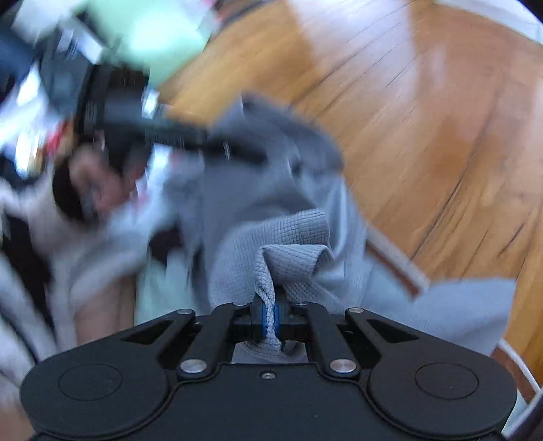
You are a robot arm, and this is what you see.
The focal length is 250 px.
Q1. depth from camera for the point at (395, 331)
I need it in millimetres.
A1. 76

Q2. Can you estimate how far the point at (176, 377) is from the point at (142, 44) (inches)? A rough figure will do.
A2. 47

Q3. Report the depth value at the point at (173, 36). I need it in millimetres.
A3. 780

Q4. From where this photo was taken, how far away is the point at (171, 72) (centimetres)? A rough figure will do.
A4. 89

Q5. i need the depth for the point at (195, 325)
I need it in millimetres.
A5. 86

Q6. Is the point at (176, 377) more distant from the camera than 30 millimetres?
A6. yes

